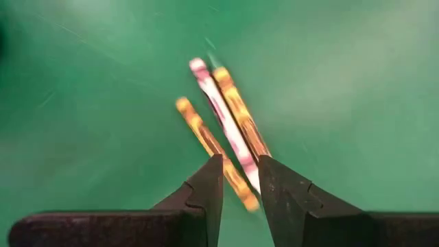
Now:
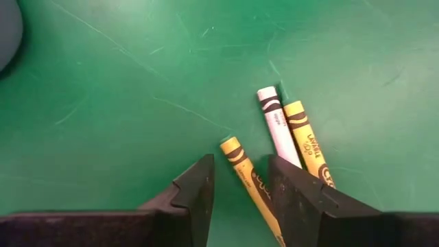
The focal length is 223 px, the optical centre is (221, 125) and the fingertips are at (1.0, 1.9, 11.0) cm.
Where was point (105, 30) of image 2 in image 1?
[67, 25]
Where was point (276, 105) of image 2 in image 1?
[205, 73]
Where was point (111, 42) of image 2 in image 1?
[74, 35]
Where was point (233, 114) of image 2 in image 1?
[176, 82]
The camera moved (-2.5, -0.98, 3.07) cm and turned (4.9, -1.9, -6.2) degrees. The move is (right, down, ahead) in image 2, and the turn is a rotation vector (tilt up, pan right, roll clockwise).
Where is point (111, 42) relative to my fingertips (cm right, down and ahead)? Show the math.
Same point in image 1: (74, 35)
Lens distortion: small, but there's too little parallax to triangulate reliably
Depth by eye ~ 11.6 cm
Right of the camera = (x - centre x) * depth / focal length = (111 - 221) * 11.6 / 223 = -5.7 cm
Down from the camera = (y - centre y) * depth / focal length = (42 - 125) * 11.6 / 223 = -4.3 cm
From the fingertips = (right, down, depth) - fingertips = (-5.7, -4.3, 11.6) - (1.0, 1.9, 11.0) = (-6.7, -6.2, 0.6) cm
Between the fingers? no
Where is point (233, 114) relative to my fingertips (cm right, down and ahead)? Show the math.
Same point in image 1: (176, 82)
Lens distortion: small
Corrected for the turn = (176, 82) rotated by (-4.9, 1.9, 6.2) degrees = (188, 98)
Parallax in x = 188 - 233 = -45 px
Pixels from centre = 188 - 221 = -33 px
Depth = (focal length * move right - pixels from centre * move ahead) / parallax = (223 * (-2.5) - (-33) * 3.07) / (-45) = (-557.5 - (-101.31)) / (-45) = -456.19 / (-45) = 10.1 cm
Right of the camera = (x - centre x) * depth / focal length = (233 - 221) * 10.1 / 223 = 0.5 cm
Down from the camera = (y - centre y) * depth / focal length = (114 - 125) * 10.1 / 223 = -0.5 cm
From the fingertips = (right, down, depth) - fingertips = (0.5, -0.5, 10.1) - (1.0, 1.9, 11.0) = (-0.5, -2.4, -0.9) cm
Between the fingers? no
